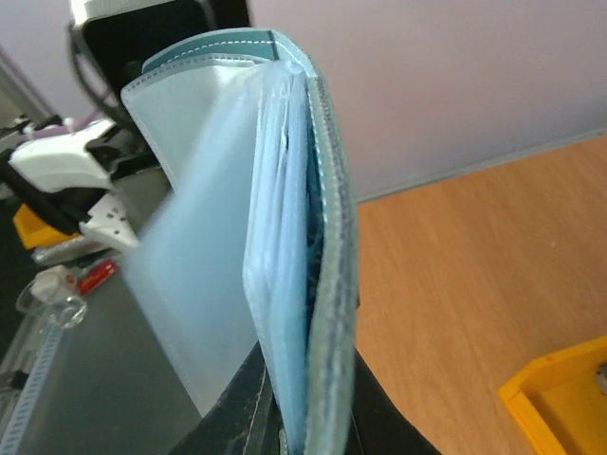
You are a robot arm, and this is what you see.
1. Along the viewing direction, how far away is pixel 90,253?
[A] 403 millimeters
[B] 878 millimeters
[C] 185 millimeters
B
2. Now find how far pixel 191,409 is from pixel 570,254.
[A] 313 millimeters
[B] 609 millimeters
B
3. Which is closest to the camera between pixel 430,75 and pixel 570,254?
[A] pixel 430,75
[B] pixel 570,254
B
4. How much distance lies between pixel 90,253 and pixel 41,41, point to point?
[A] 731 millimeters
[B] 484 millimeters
B
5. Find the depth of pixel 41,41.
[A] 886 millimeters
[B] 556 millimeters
B
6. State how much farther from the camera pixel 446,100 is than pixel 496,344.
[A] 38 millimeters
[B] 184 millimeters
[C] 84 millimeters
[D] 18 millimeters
B
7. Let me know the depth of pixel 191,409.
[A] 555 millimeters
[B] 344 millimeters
A
